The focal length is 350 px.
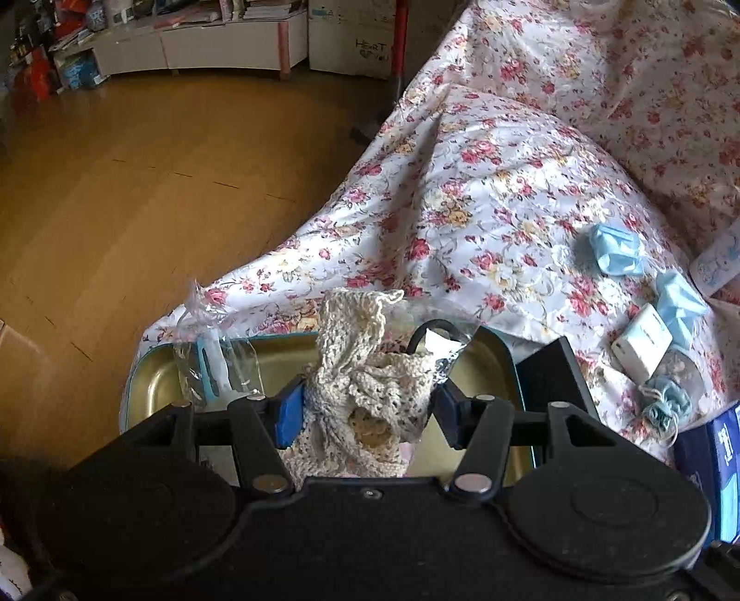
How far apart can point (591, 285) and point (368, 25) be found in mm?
1304

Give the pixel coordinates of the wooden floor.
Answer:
(139,185)

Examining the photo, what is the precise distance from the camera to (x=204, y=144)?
0.998m

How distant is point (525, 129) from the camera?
465 millimetres

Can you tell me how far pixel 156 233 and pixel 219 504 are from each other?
0.974m

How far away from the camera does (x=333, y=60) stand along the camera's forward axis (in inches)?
47.79

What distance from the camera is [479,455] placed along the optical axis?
69mm

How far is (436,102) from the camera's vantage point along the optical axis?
523 millimetres

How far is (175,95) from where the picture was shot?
46.17 inches

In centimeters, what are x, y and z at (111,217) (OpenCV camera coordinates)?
(-81.4, -25.8, 82.1)

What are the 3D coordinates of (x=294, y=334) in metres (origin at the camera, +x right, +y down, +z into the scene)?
(-0.059, 0.025, 0.253)

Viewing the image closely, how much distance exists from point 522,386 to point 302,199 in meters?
0.800

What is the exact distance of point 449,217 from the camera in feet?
1.194

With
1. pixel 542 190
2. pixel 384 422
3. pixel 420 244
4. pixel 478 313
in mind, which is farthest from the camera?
pixel 542 190

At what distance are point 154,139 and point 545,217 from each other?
4.351 feet

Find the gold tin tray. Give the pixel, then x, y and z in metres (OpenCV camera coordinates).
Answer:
(153, 384), at (-0.193, 0.073, 0.251)

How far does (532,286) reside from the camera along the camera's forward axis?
316 millimetres

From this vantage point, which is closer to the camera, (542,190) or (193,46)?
(542,190)

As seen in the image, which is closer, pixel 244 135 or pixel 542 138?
pixel 542 138
